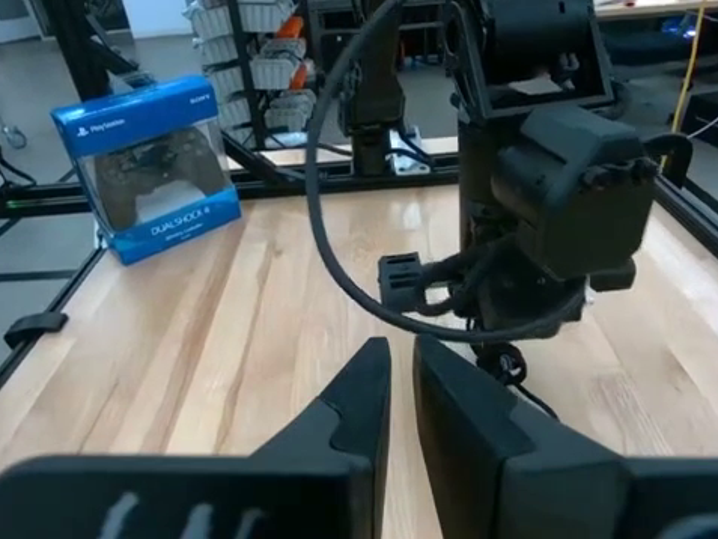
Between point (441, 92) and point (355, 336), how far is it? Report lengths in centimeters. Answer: It's about 343.2 cm.
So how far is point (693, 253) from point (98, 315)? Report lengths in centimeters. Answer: I'd say 64.2 cm.
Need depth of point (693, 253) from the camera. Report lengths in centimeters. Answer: 52.0 cm, roughly.
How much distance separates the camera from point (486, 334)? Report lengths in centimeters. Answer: It's roughly 27.0 cm from the lens.
